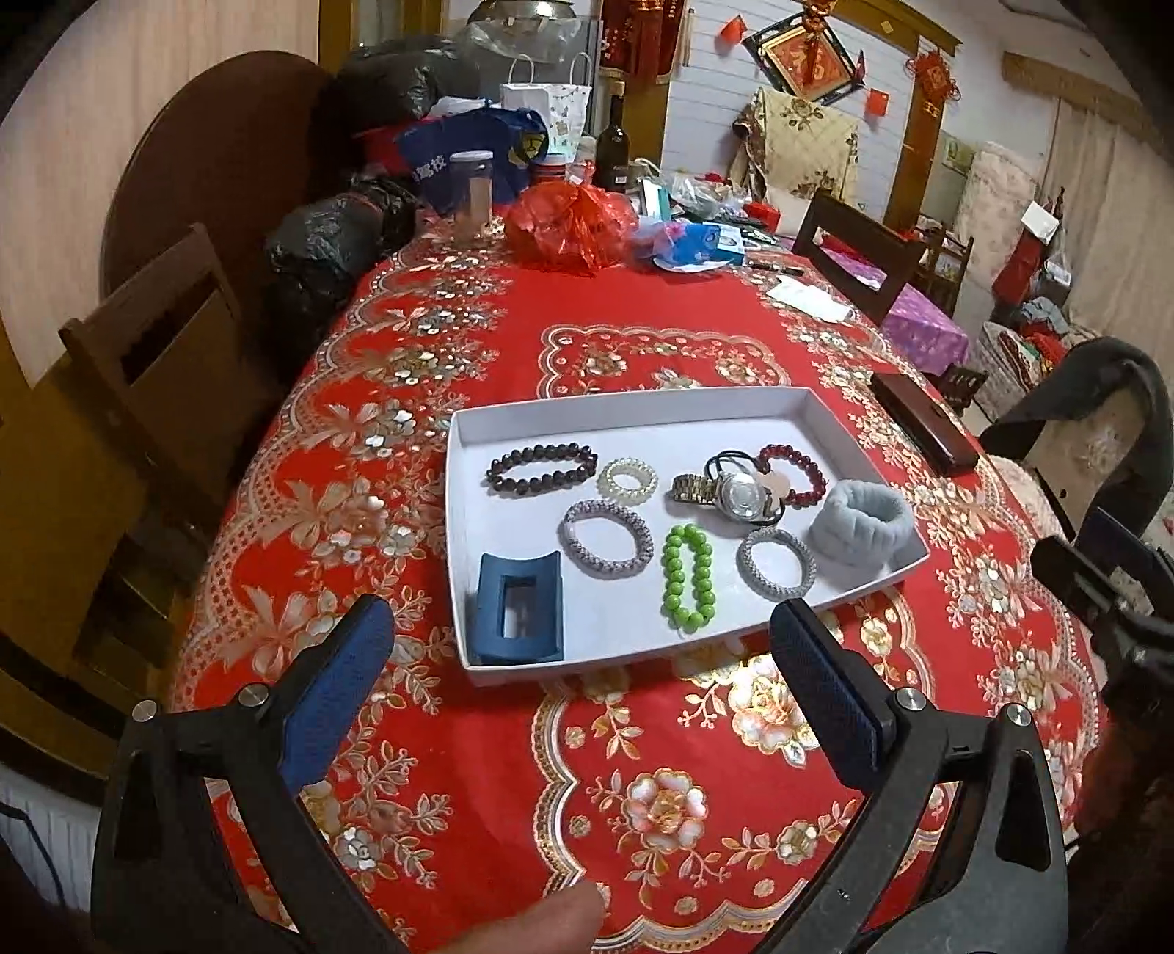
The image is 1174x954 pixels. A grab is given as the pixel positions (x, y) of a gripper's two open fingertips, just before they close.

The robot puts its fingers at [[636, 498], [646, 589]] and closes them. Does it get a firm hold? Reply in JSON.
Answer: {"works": false, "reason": "blocked"}

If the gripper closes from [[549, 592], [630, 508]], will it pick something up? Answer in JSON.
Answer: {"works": false, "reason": "blocked"}

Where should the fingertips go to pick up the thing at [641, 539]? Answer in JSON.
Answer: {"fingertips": [[596, 492], [619, 596]]}

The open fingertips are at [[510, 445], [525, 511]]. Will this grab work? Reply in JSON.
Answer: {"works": true}

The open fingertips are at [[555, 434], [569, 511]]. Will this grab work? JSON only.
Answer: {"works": false, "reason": "blocked"}

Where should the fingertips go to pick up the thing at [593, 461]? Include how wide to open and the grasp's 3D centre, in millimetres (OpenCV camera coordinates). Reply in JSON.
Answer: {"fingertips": [[536, 442], [552, 506]], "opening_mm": 69, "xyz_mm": [-29, -7, 347]}

